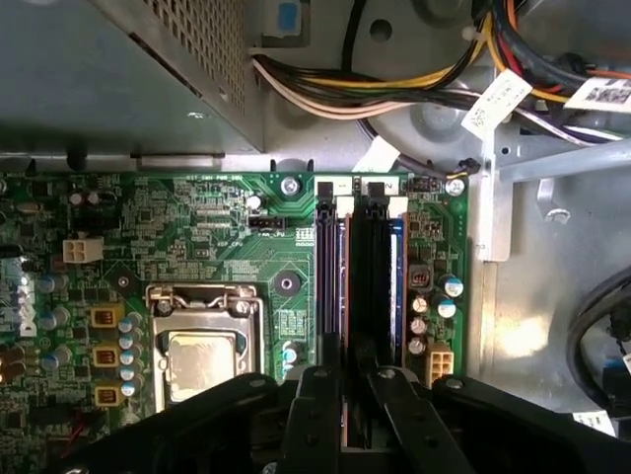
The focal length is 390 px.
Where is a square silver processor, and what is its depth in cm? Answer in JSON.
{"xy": [202, 357], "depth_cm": 17.5}
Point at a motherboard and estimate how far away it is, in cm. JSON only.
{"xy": [154, 286], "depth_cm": 17.3}
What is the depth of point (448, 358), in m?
0.168
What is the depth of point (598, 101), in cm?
7.0
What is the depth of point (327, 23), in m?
0.175
